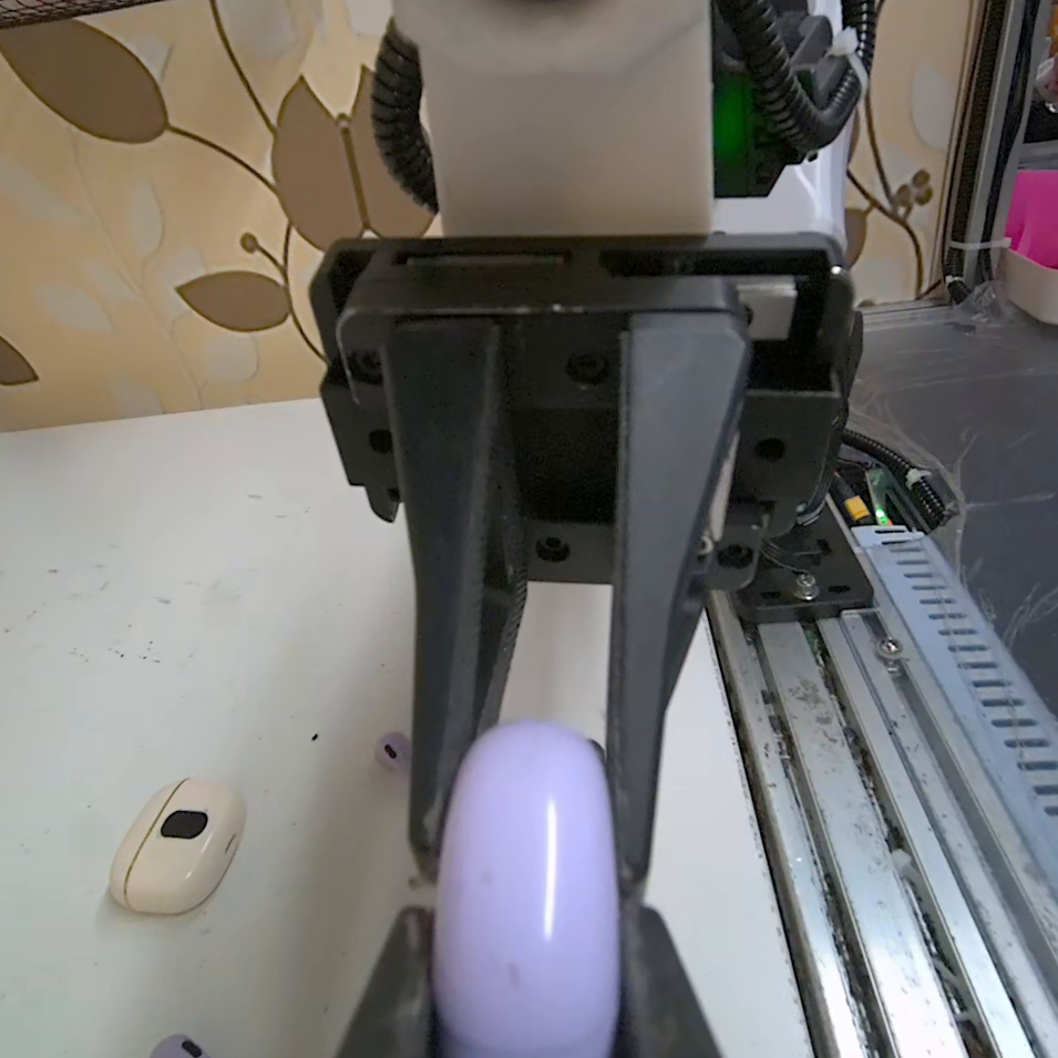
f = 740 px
Of the right or left border of the picture, which does the cream oval plastic charging case at (181, 841) sit nearer to? Format: JSON
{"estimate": "left"}
The cream oval plastic charging case at (181, 841) sits toward which compass direction, west or east, if this photo was taken with the camera level and looking south? Format: JSON
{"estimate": "east"}
